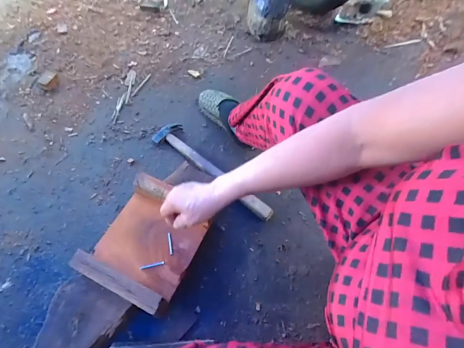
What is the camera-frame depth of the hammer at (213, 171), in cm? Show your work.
Edges: (160, 128), (272, 210)
Actual size across the line of sight: about 36.1 cm
Size in pixels = sqrt((272 - 160)^2 + (210 - 128)^2) = 139 px
Focal length: about 300 px
Distance from the camera = focal length * actual size / size in pixels = 300 * 36.1 / 139 = 77.9 cm
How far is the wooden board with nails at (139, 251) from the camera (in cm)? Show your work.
Edges: (190, 170), (116, 294)
Actual size across the line of sight: about 29.6 cm
Size in pixels = sqrt((190 - 116)^2 + (294 - 170)^2) = 144 px
Distance from the camera = focal length * actual size / size in pixels = 300 * 29.6 / 144 = 61.7 cm
